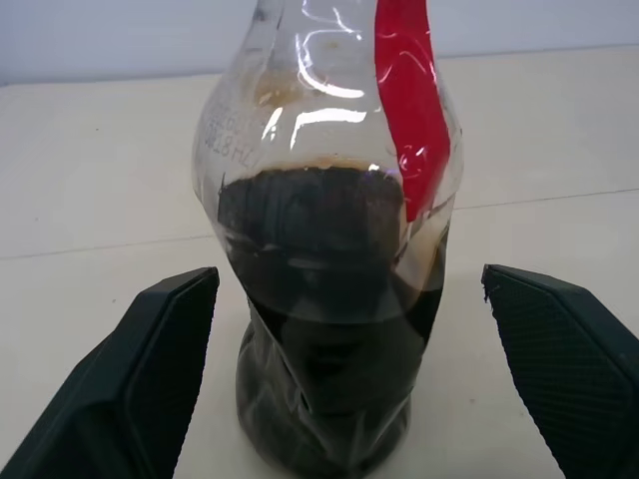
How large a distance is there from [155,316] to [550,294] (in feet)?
0.246

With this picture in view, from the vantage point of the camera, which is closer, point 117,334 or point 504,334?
point 117,334

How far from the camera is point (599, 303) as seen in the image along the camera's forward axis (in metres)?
0.073

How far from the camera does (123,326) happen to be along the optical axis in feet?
0.226

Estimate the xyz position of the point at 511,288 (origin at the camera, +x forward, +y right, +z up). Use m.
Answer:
(0.090, 0.045, -0.011)

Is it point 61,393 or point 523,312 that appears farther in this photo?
point 523,312

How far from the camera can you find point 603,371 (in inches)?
2.46

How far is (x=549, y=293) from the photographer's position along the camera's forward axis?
7.7 cm

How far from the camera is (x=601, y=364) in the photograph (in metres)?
0.063

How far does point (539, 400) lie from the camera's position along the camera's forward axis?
77mm

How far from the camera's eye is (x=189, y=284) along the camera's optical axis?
0.084 metres

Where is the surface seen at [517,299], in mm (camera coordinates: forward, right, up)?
(87, 45, -13)

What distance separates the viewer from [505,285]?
9.3 cm

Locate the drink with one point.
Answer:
(325, 299)

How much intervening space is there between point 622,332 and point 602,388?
0.43 inches
